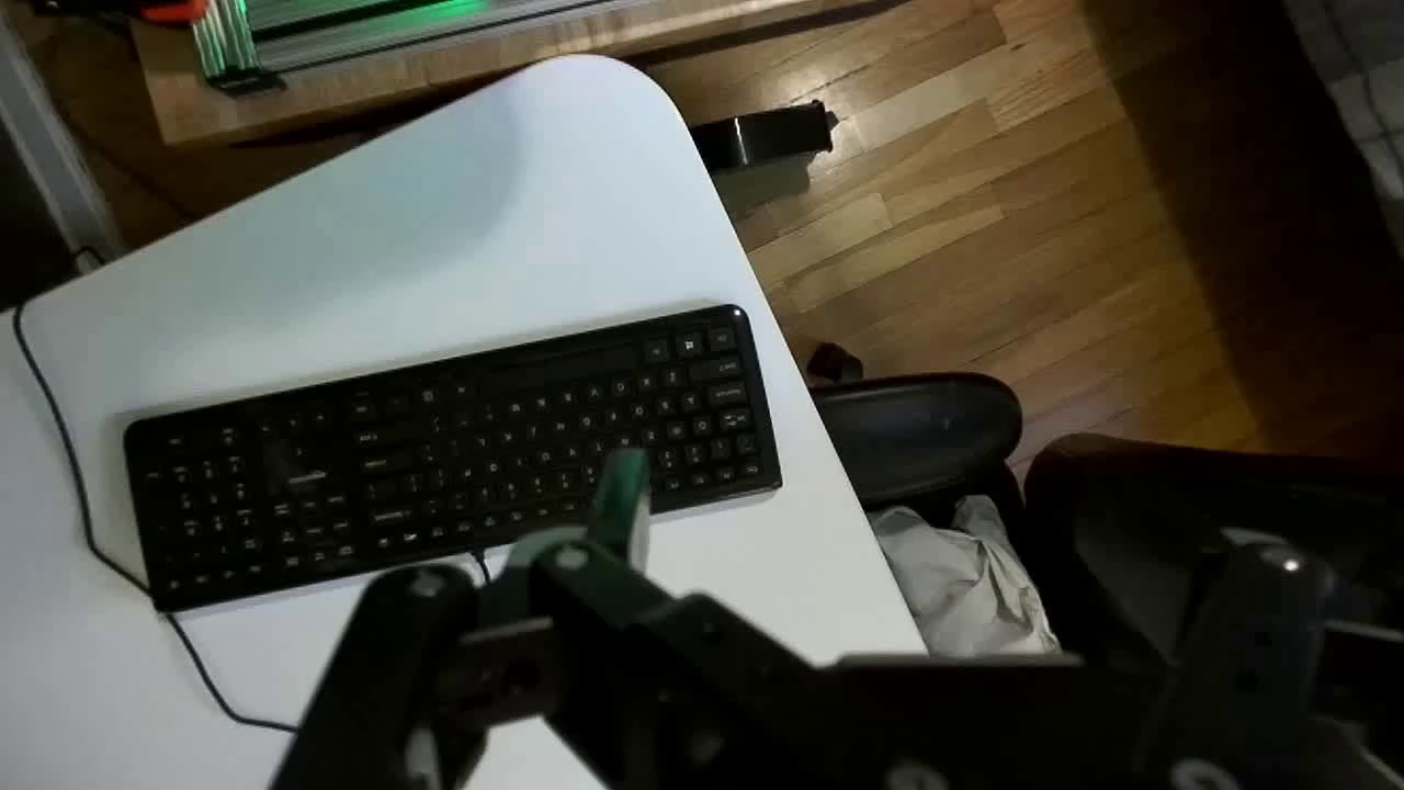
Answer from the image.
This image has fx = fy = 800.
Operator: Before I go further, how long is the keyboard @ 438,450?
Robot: ~45.1 cm
